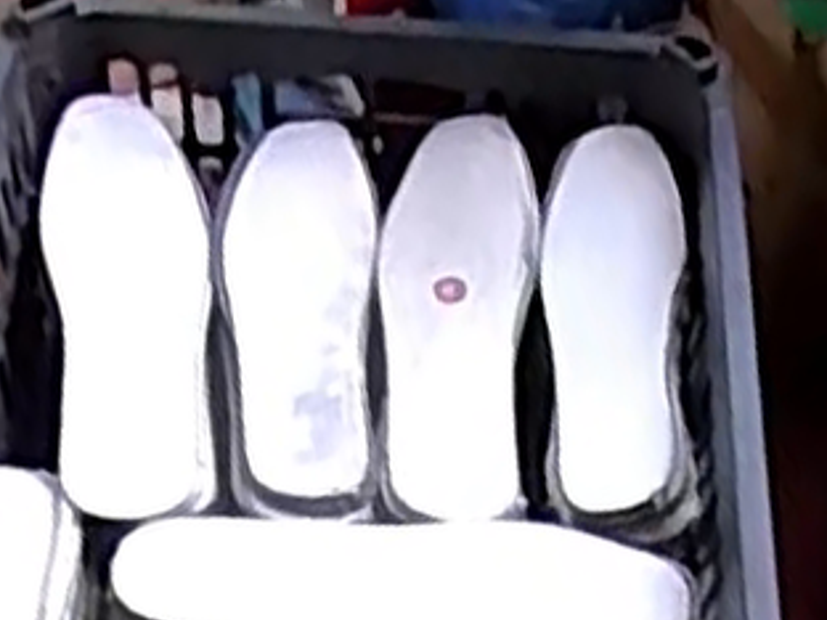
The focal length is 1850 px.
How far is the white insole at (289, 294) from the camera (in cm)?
80.8
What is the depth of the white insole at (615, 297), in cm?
81.8
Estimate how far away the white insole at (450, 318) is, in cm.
81.9
